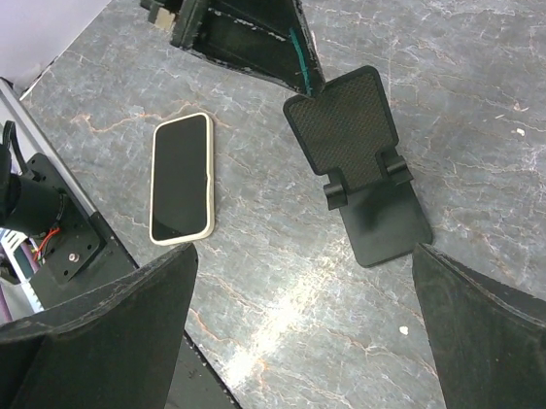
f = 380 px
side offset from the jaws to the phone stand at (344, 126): Right by 28 mm
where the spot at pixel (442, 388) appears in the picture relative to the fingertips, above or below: Below
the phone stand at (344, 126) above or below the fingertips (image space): Above
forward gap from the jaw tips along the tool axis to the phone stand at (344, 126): 133 mm
